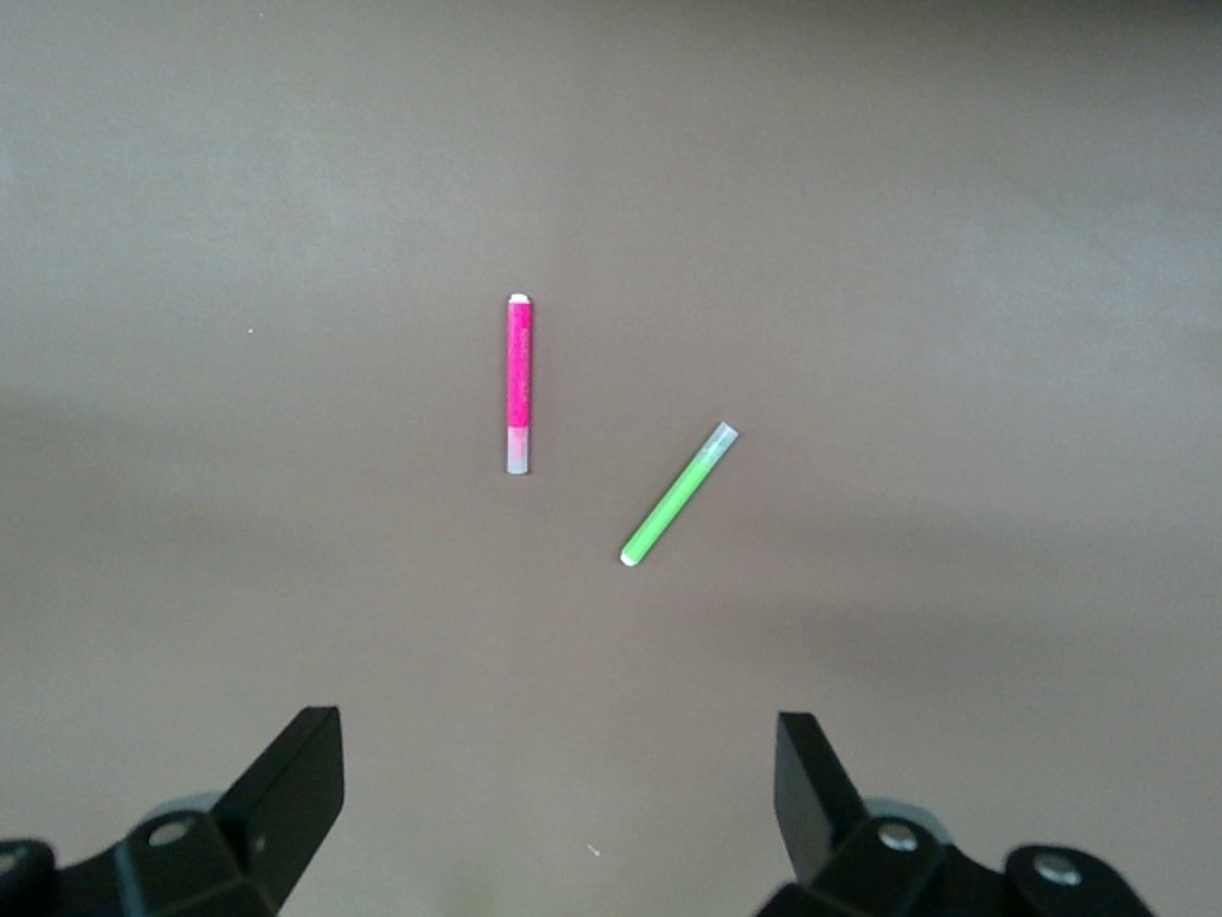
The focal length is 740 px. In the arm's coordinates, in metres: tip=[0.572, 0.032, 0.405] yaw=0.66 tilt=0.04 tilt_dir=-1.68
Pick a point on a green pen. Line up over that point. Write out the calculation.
Green pen: pixel (715, 447)
Where the gripper would land: (612, 461)
Error right in the picture: about 0.078 m
Error up in the picture: about 0.011 m
Picture right, in the arm's axes = (cos(yaw), sin(yaw)) = (cos(0.66), sin(0.66)) = (0.790, 0.613)
Picture up, in the arm's axes = (-sin(yaw), cos(yaw)) = (-0.613, 0.790)
Move = error right * picture right + error up * picture up = 0.078 * (0.790, 0.613) + 0.011 * (-0.613, 0.790) = (0.055, 0.057) m
New position = tip + move = (0.572, 0.032) + (0.055, 0.057) = (0.627, 0.089) m
Distance to move = sqrt(0.055^2 + 0.057^2) = 0.079 m
Lined up before the move (within 0.02 m)? 0.079 >= 0.02, so no
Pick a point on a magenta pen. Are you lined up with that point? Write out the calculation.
Magenta pen: pixel (520, 319)
Where the gripper would land: (612, 461)
Error right in the picture: about -0.066 m
Error up in the picture: about 0.108 m
Picture right, in the arm's axes = (cos(yaw), sin(yaw)) = (cos(0.66), sin(0.66)) = (0.790, 0.613)
Picture up, in the arm's axes = (-sin(yaw), cos(yaw)) = (-0.613, 0.790)
Move = error right * picture right + error up * picture up = -0.066 * (0.790, 0.613) + 0.108 * (-0.613, 0.790) = (-0.118, 0.045) m
New position = tip + move = (0.572, 0.032) + (-0.118, 0.045) = (0.454, 0.077) m
Distance to move = sqrt((-0.118)^2 + 0.045^2) = 0.126 m
Lined up (within 0.02 m)? 0.126 >= 0.02, so no
